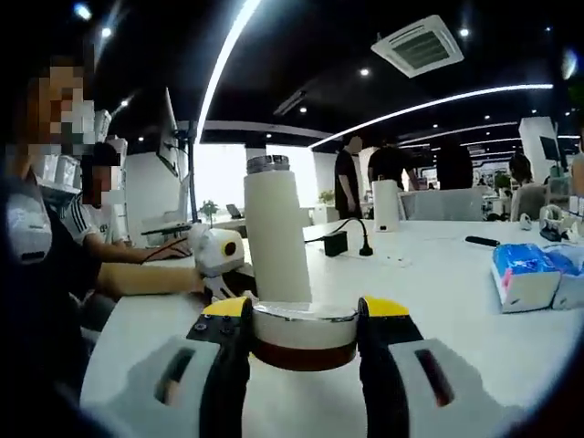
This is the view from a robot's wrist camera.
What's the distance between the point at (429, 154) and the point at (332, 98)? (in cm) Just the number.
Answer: 207.3
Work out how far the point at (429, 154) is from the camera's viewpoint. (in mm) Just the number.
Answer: 2396
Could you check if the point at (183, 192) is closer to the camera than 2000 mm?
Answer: Yes.
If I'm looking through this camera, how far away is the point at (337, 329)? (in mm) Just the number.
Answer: 86
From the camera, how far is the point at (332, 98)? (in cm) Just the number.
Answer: 322.8
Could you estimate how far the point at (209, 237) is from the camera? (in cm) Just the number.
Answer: 26.1
